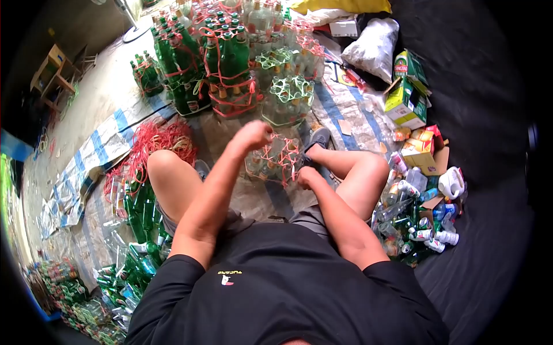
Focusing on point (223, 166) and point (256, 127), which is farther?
point (256, 127)

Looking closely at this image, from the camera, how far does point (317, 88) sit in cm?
104.2

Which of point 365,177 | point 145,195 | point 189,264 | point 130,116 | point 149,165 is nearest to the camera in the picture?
point 189,264

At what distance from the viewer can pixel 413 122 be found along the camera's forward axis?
2.936 feet

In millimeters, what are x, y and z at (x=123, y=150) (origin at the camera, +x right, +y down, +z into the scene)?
(-947, -100, 859)

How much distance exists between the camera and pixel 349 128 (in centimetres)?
101.3

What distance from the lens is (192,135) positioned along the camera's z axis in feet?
3.056

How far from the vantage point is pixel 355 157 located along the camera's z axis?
548 mm

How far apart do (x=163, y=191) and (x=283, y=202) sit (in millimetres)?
634

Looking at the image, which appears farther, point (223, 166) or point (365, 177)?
point (365, 177)

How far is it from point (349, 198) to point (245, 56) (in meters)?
0.658

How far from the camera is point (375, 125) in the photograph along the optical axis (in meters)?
1.044

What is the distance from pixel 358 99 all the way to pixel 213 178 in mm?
1141

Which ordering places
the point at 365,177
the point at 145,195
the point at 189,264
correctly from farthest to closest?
the point at 145,195 > the point at 365,177 > the point at 189,264

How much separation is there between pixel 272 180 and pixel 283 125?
1.067 ft

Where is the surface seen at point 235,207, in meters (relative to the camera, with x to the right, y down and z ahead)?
(-0.168, 0.213, 0.874)

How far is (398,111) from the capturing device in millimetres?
898

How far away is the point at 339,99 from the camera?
1054mm

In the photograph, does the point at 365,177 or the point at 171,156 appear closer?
the point at 171,156

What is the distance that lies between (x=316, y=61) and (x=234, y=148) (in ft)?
2.704

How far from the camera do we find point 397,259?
714 millimetres

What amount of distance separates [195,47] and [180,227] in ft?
2.406

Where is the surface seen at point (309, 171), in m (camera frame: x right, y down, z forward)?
(0.132, 0.021, 0.576)
